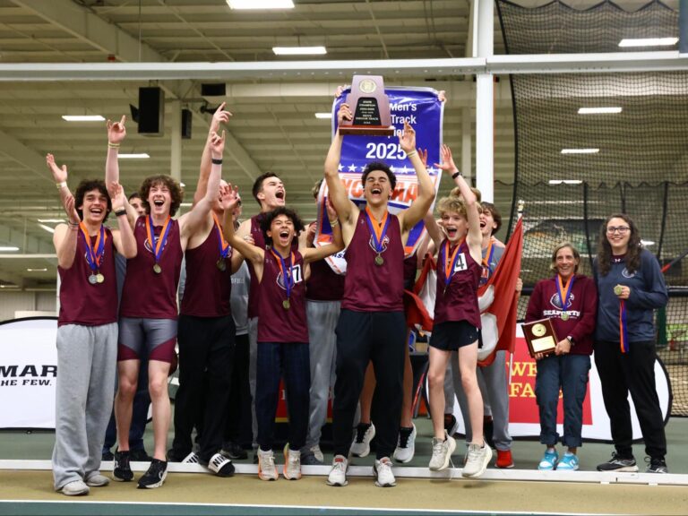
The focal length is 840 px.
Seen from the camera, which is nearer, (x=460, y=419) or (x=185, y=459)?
(x=185, y=459)

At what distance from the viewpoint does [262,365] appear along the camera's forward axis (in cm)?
485

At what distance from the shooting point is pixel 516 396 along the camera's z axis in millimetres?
6551

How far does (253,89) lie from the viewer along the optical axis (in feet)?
51.2

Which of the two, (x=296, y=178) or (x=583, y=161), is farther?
(x=296, y=178)

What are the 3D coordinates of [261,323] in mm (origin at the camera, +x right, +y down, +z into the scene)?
(-487, 387, 4922)

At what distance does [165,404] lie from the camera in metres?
4.65

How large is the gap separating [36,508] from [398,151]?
9.81ft

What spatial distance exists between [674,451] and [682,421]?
7.41 feet

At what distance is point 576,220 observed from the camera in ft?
23.0

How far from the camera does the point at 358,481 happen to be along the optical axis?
4.78 metres

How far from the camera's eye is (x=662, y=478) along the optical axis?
4797 mm

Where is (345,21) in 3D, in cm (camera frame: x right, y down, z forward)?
(2, -385, 1366)

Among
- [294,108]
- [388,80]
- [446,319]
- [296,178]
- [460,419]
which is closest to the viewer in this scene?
[446,319]

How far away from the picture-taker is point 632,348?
16.5ft

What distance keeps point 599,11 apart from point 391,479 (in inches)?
162

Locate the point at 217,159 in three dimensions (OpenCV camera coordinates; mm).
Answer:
(-721, -558, 4762)

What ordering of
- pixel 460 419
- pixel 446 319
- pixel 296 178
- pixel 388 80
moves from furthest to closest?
pixel 296 178
pixel 388 80
pixel 460 419
pixel 446 319

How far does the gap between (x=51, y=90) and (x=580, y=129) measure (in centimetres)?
1247

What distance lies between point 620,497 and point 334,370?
6.35 feet

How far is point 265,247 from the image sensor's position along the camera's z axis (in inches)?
200

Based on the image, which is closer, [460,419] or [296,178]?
[460,419]

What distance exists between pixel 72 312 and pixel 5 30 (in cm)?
1104
